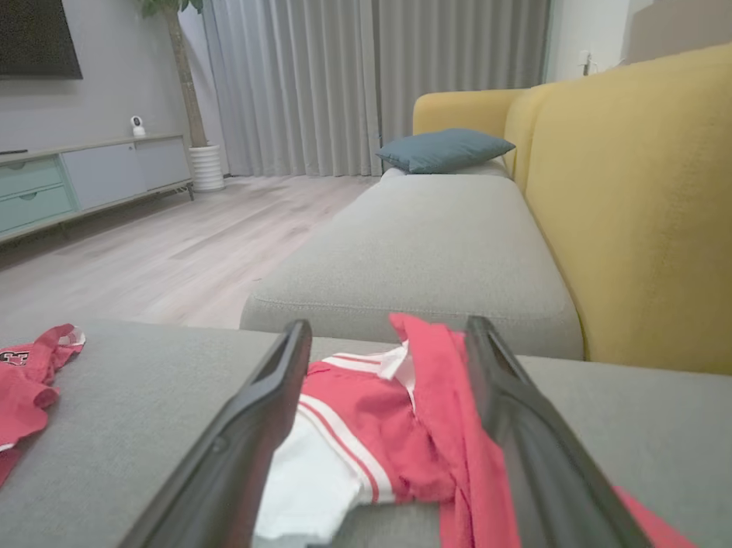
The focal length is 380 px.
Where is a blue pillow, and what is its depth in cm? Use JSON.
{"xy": [428, 153], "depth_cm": 157.2}
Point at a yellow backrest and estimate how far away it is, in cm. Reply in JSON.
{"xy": [704, 178], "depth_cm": 38.2}
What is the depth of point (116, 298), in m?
1.47
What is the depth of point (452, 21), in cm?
308.5
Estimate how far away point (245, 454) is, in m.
0.07
